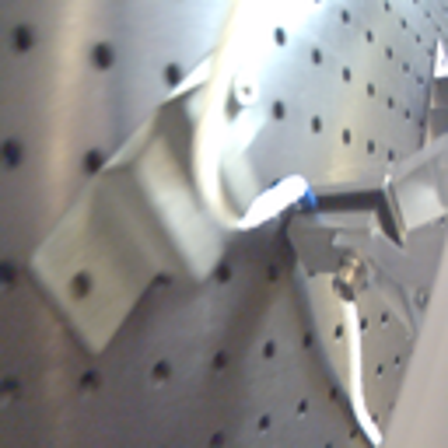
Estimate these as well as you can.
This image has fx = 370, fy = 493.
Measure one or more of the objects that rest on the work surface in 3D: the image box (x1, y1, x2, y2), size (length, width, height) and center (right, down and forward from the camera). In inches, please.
metal bracket: [32, 84, 224, 354], [2.0, 1.1, 1.1], [-0.9, 0.1, 3.7] in

